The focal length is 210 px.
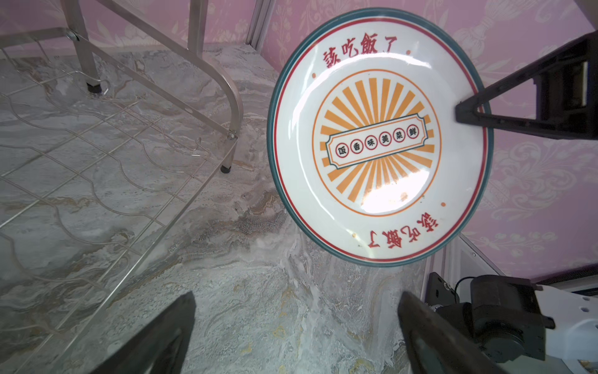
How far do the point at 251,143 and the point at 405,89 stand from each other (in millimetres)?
299

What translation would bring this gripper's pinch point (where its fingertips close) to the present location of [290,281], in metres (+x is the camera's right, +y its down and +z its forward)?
(-0.009, 0.083, 0.210)

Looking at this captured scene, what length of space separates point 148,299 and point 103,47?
0.435 m

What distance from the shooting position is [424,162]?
199 mm

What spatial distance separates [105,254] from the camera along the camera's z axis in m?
0.230

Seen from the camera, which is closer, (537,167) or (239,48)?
(537,167)

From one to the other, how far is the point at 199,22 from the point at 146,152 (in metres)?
0.193

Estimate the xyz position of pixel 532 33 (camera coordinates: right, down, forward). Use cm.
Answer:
(42.1, -25.1, 37.2)

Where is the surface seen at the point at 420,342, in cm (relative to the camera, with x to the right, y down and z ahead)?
(4.8, 5.8, 8.1)

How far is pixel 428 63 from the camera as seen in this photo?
186 mm

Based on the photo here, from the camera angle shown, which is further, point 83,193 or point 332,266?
point 332,266

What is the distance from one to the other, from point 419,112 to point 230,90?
8.17 inches

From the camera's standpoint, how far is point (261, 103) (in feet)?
1.669

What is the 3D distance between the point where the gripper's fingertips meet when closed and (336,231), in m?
0.097

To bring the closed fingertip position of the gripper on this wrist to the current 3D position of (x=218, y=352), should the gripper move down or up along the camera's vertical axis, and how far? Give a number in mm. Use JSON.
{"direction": "down", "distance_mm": 122}

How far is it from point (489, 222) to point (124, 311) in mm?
748

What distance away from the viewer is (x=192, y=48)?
0.235 m

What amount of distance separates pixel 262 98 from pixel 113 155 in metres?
0.328

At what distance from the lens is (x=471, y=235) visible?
57.9 centimetres

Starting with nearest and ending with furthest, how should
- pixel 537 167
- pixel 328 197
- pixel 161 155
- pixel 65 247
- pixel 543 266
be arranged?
1. pixel 328 197
2. pixel 65 247
3. pixel 161 155
4. pixel 537 167
5. pixel 543 266

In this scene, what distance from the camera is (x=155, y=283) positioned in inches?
9.31

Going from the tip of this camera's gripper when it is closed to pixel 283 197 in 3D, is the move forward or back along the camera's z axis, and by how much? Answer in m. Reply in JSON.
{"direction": "forward", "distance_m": 0.078}

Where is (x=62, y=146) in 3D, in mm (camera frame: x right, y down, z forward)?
(-301, -45, 268)

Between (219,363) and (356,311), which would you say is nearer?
(219,363)

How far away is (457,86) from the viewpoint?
0.620ft

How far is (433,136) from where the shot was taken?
198mm

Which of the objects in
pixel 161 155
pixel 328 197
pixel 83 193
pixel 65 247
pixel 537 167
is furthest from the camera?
pixel 537 167
